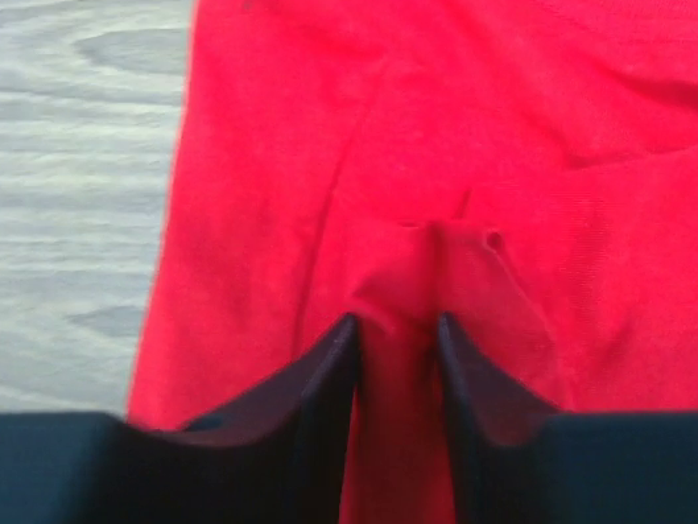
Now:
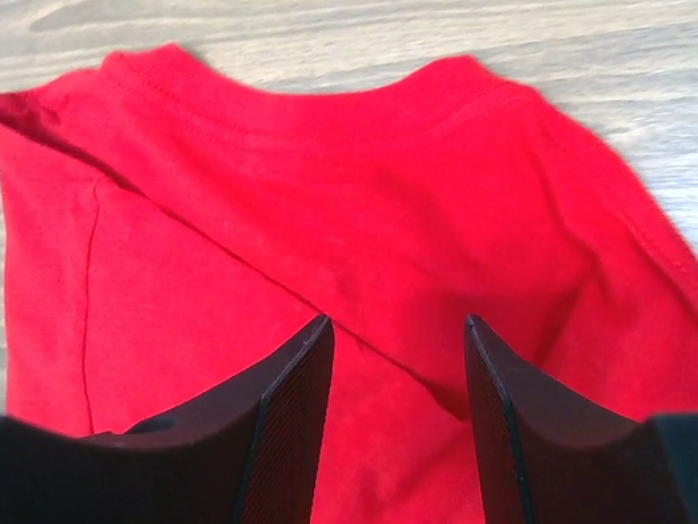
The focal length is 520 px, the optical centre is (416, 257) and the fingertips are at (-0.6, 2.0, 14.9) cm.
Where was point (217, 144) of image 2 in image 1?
[577, 29]
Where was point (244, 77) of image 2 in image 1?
out of view
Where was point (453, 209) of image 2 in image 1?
out of view
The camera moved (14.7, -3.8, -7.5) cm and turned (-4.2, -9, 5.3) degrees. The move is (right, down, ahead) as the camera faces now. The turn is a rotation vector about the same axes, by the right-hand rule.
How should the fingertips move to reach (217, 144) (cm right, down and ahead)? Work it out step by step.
In image 1: (577, 29)
Lens distortion: small
Corrected for the turn = (577, 29) rotated by (4.2, 9, -5.3) degrees = (654, -54)
Parallax in x = 654 − 217 = 437 px
Pixels from centre = 654 − 416 = 238 px
Depth = (focal length × move right − pixels from centre × move ahead) ÷ parallax = (520 × 14.7 − 238 × (-7.5)) ÷ 437 = (7644 − (-1785)) ÷ 437 = 9429 ÷ 437 = 21.6 cm
Right of the camera = (x − centre x) × depth ÷ focal length = (217 − 416) × 21.6 ÷ 520 = -8.3 cm
Down from the camera = (y − centre y) × depth ÷ focal length = (144 − 257) × 21.6 ÷ 520 = -4.7 cm
Offset = (right, down, depth) − fingertips = (-8.3, -4.7, 21.6) − (-0.6, 2.0, 14.9) = (-7.7, -6.7, 6.7) cm
Between the fingers? no
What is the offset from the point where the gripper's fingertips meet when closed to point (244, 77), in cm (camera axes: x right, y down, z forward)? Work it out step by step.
In image 1: out of view, so can't triangulate
Estimated depth ≈ 21.1 cm
Right of the camera = (x − centre x) × depth ÷ focal length = (244 − 416) × 21.1 ÷ 520 = -7.0 cm
Down from the camera = (y − centre y) × depth ÷ focal length = (77 − 257) × 21.1 ÷ 520 = -7.3 cm
Offset = (right, down, depth) − fingertips = (-7.0, -7.3, 21.1) − (-0.6, 2.0, 14.9) = (-6.4, -9.3, 6.2) cm
Between the fingers? no
